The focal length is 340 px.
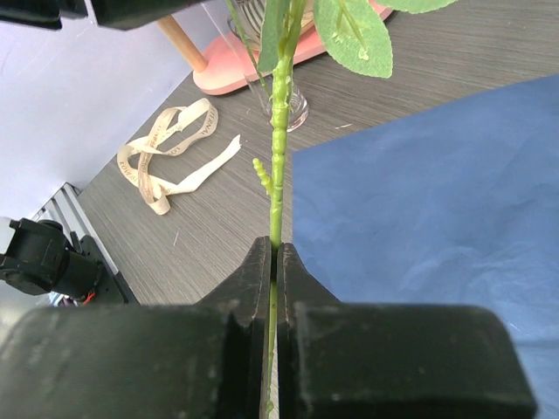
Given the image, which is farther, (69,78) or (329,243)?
(69,78)

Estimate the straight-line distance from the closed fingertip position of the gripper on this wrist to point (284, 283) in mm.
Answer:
55

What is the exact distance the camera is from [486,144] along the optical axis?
36.7cm

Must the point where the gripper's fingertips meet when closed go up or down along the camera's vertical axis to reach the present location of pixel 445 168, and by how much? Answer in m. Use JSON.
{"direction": "up", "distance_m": 0.062}

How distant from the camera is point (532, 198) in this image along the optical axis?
1.057ft

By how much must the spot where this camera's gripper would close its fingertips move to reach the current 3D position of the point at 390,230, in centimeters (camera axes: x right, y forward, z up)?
(12.2, 22.0, -0.6)

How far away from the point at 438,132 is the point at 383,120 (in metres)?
0.07

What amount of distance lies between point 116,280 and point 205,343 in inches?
21.79

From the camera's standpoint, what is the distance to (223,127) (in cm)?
58.8

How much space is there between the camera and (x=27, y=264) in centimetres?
42.5

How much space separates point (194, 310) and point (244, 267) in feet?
0.25

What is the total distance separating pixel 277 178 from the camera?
0.422ft

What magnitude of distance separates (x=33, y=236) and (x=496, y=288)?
532 mm

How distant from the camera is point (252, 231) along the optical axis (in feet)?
1.49

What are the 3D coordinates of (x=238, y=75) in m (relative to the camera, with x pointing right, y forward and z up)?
(-0.073, 0.592, 0.232)

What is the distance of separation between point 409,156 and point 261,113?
25.9cm

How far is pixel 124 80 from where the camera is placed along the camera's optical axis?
71.5 centimetres

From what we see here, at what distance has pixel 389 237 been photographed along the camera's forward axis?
1.202 ft

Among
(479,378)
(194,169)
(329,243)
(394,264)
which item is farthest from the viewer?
(194,169)

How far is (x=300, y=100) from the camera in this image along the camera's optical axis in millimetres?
500

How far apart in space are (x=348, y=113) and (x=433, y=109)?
11.1 cm

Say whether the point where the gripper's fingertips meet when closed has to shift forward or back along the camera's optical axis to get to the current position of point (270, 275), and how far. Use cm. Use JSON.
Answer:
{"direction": "back", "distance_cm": 4.4}

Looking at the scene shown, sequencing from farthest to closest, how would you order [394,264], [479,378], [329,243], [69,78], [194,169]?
[69,78], [194,169], [329,243], [394,264], [479,378]

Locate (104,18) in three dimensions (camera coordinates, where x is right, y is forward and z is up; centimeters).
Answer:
(-7.9, 15.2, 8.5)

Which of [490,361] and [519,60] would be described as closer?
[490,361]

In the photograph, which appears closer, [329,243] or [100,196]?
[329,243]

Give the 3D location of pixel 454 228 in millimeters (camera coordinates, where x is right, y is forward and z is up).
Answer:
(174, 341, -19)
